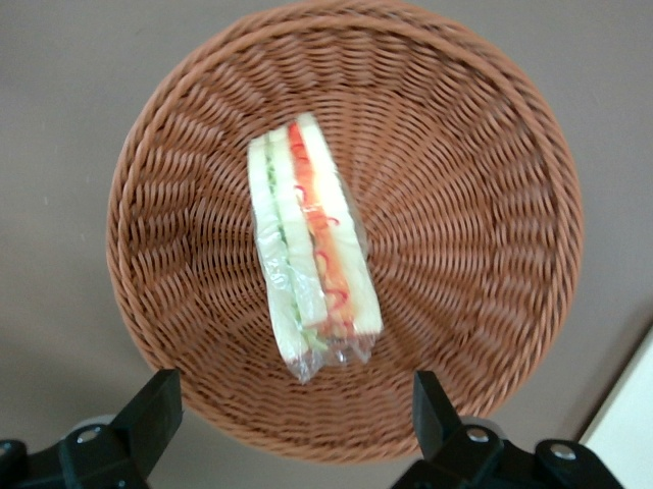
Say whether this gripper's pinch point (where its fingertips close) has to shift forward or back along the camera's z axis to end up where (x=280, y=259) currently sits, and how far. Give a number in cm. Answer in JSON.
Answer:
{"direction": "forward", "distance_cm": 3.3}

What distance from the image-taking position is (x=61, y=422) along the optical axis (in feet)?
1.069

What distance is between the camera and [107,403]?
32.3 cm

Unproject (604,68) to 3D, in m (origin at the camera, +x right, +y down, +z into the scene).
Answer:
(0.192, -0.126, 0.274)

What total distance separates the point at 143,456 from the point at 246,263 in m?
0.176

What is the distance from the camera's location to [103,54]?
0.271m

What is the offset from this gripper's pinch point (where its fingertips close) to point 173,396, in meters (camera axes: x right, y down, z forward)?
(-0.044, 0.001, -0.021)

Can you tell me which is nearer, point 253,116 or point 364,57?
point 364,57

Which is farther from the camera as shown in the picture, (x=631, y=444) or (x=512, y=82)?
(x=631, y=444)

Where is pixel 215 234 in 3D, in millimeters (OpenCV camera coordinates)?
(-81, -11, 282)

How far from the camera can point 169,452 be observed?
33.2 centimetres

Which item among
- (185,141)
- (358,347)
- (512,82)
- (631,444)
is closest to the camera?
(358,347)

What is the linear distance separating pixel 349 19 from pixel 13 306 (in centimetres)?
32.1

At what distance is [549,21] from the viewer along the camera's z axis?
0.269 meters

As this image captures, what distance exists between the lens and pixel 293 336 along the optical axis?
0.580 ft

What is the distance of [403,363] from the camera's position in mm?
302

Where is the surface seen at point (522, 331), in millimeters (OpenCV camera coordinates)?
(128, 54, 261)

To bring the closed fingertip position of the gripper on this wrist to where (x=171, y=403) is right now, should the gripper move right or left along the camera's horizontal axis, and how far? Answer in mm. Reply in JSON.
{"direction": "left", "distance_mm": 44}

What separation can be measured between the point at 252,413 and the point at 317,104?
0.219 m

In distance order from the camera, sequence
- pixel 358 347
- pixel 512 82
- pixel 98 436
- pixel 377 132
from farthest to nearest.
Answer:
pixel 377 132 → pixel 512 82 → pixel 358 347 → pixel 98 436

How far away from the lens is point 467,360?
283 millimetres

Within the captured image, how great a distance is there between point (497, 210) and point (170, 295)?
23.6 cm

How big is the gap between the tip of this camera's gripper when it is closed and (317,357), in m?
0.016

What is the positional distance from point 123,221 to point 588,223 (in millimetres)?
324

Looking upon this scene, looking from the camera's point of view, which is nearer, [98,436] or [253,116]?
[98,436]

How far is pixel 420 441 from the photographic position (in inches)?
5.28

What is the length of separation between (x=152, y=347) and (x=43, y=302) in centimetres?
12.0
